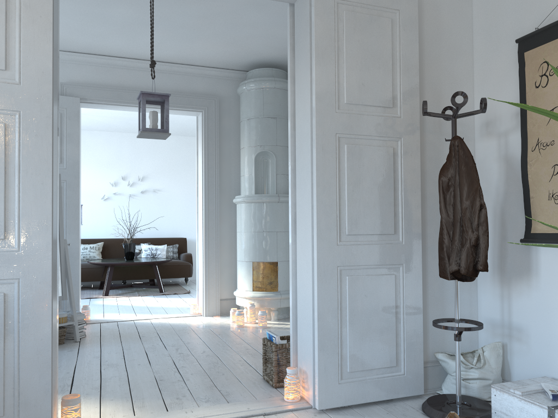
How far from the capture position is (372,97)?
2.69 m

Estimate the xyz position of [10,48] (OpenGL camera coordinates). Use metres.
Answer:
(-1.15, 0.73, -2.07)

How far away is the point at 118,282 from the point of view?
8923mm

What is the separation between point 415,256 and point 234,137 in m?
3.36

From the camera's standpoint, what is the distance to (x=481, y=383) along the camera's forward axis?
2680 millimetres

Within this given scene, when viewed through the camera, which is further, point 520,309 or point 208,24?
point 208,24

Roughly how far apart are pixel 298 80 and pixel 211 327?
2.84 meters

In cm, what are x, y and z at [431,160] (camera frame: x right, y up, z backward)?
(92, 35, -292)

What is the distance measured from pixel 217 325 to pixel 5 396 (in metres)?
2.93

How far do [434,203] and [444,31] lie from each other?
3.50 feet

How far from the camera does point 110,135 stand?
8.93 metres

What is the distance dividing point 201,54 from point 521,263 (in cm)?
375

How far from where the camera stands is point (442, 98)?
2963 mm

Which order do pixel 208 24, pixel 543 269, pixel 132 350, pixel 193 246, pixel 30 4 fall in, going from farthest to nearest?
pixel 193 246 > pixel 208 24 > pixel 132 350 > pixel 543 269 > pixel 30 4

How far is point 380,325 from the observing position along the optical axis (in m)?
2.67

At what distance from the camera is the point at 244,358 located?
364 centimetres

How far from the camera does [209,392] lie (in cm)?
288

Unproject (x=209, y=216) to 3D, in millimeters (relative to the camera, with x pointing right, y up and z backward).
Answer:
(-785, 11, -5460)

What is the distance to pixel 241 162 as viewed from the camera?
17.6ft

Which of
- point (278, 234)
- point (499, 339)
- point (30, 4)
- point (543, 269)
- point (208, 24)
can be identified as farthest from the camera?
point (278, 234)

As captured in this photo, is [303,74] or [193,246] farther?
[193,246]

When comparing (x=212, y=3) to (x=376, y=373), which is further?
(x=212, y=3)

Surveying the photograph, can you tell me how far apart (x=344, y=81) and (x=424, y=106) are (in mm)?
446
